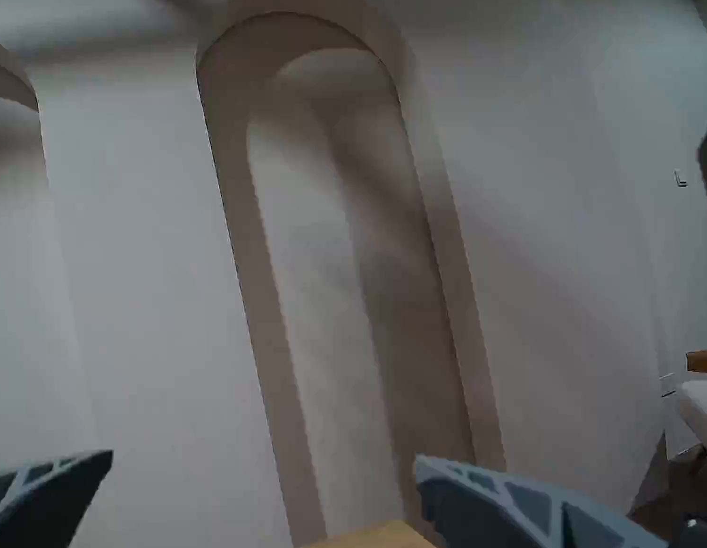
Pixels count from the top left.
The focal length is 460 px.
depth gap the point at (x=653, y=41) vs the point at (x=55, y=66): 1.48 m
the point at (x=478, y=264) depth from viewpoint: 1.68 m
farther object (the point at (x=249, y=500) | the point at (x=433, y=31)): the point at (x=433, y=31)
